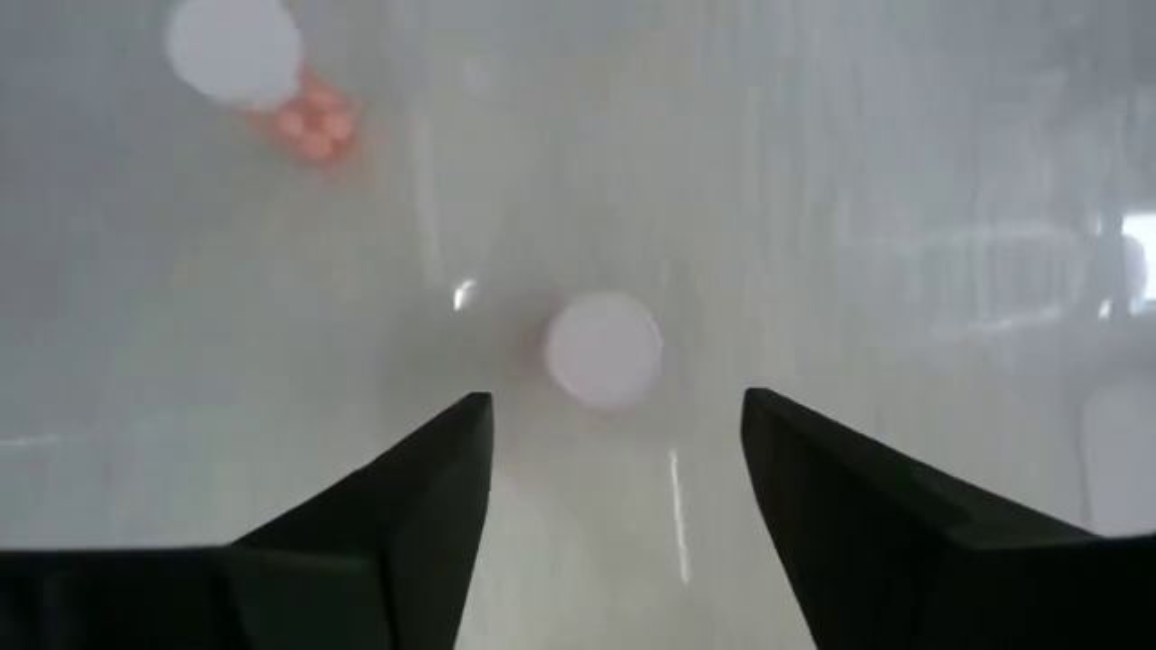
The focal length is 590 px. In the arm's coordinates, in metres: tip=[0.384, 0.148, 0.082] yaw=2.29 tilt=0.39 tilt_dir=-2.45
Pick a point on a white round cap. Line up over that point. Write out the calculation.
White round cap: pixel (596, 316)
Where the gripper would land: (619, 407)
Offset right in the image ≈ -0.006 m
Offset up in the image ≈ 0.021 m
Image right, in the arm's axes = (cos(yaw), sin(yaw)) = (cos(2.29), sin(2.29)) = (-0.659, 0.752)
Image up, in the arm's axes = (-sin(yaw), cos(yaw)) = (-0.752, -0.659)
Move = offset right × image right + offset up × image up = -0.006 × (-0.659, 0.752) + 0.021 × (-0.752, -0.659) = (-0.012, -0.018) m
New position = tip + move = (0.384, 0.148) + (-0.012, -0.018) = (0.372, 0.130) m
Length of the move = √((-0.012)² + (-0.018)²) = 0.022 m
Already lined up (within 0.02 m)? 0.022 ≥ 0.02, so no
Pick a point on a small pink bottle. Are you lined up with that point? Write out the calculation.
Small pink bottle: pixel (235, 37)
Where the gripper would land: (619, 407)
Offset right in the image ≈ -0.085 m
Offset up in the image ≈ 0.081 m
Image right, in the arm's axes = (cos(yaw), sin(yaw)) = (cos(2.29), sin(2.29)) = (-0.659, 0.752)
Image up, in the arm's axes = (-sin(yaw), cos(yaw)) = (-0.752, -0.659)
Move = offset right × image right + offset up × image up = -0.085 × (-0.659, 0.752) + 0.081 × (-0.752, -0.659) = (-0.005, -0.117) m
New position = tip + move = (0.384, 0.148) + (-0.005, -0.117) = (0.379, 0.031) m
Length of the move = √((-0.005)² + (-0.117)²) = 0.117 m
Lined up (within 0.02 m)? 0.117 ≥ 0.02, so no
